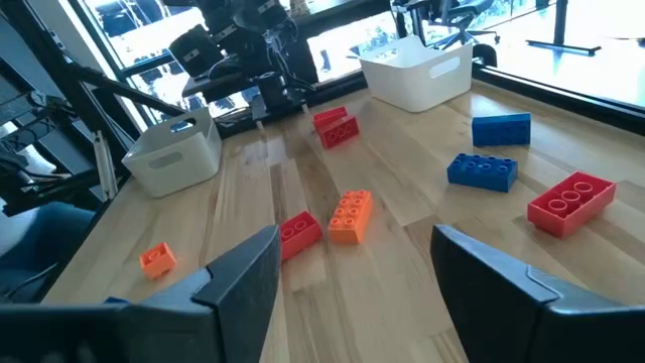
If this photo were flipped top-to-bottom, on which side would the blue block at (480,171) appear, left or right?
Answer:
Right
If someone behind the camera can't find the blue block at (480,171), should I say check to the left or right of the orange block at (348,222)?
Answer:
Right
